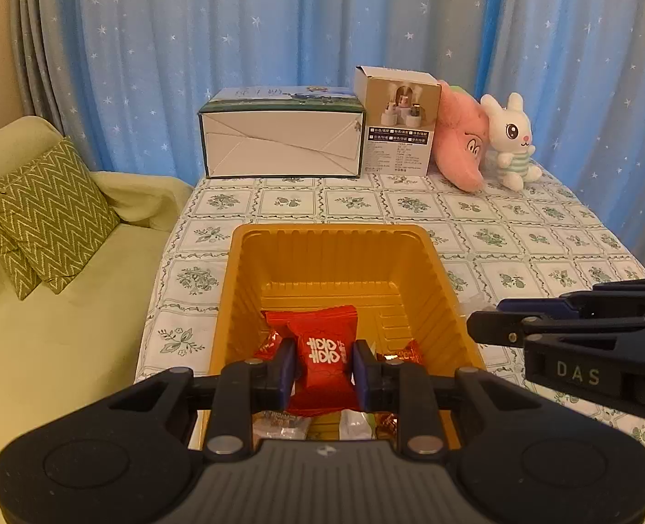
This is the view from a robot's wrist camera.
Question: The point at (452, 204) vs the point at (287, 84): is the first one nearer the camera?
a) No b) Yes
Answer: b

Question: which one closer to camera, the point at (86, 298) or the point at (190, 132)?
a) the point at (86, 298) b) the point at (190, 132)
Answer: a

Question: Say whether the point at (350, 24) sits closer to the lens than the point at (101, 181) does.
a) Yes b) No
Answer: a

Question: If I drew a straight line from the point at (452, 204) to the point at (350, 24), how long would it be?
a) 25.3 cm b) 51.8 cm
Answer: b

Question: If I drew a straight line from the point at (86, 298) to the point at (101, 181), how long would it be?
a) 42.7 cm b) 80.6 cm
Answer: a

Question: From where this photo was taken, how far away is the point at (84, 151)?
a) 53.3 cm b) 101.1 cm
Answer: b

